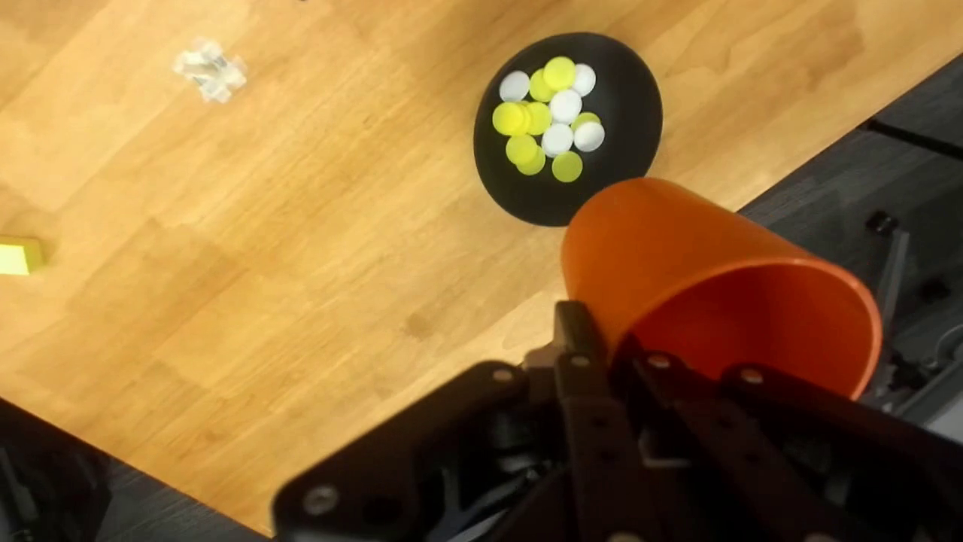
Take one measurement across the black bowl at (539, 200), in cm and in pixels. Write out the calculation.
True size ≈ 16.8 cm
Opposite edges: (480, 178), (649, 70)
Apparent size = √((649 − 480)² + (178 − 70)²) = 201 px
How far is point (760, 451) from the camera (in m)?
0.090
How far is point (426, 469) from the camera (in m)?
0.096
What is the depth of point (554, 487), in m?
0.090
